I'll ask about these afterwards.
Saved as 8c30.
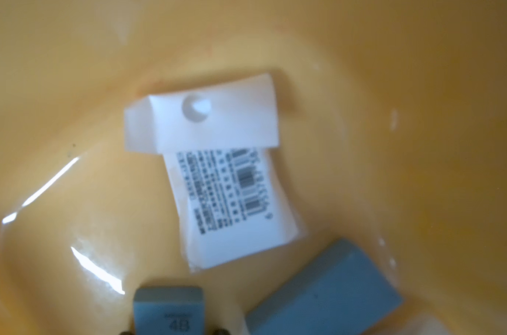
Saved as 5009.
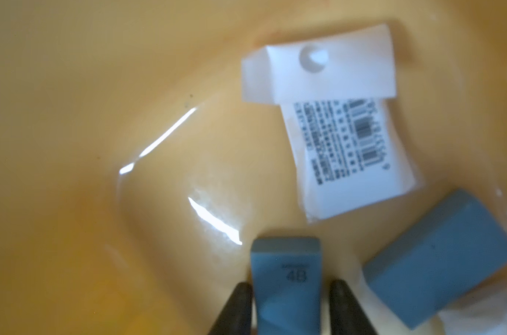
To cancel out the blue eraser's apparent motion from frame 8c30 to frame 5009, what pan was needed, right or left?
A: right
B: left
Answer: A
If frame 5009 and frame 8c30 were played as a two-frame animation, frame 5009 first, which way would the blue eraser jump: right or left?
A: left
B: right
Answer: A
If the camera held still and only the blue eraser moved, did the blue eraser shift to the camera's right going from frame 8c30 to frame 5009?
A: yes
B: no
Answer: A
